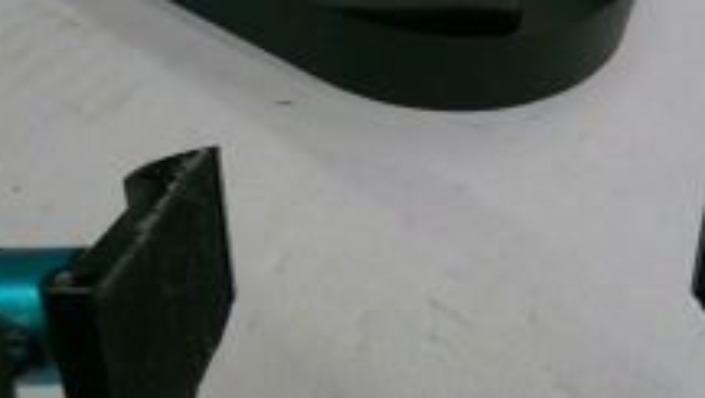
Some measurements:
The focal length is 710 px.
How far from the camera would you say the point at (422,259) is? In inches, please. 7.7 inches
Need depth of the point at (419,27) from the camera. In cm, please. 25.4 centimetres
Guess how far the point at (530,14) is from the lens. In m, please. 0.276 metres
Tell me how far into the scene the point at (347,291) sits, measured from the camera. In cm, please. 18.9 centimetres
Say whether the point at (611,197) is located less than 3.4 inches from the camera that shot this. No
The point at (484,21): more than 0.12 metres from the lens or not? Yes
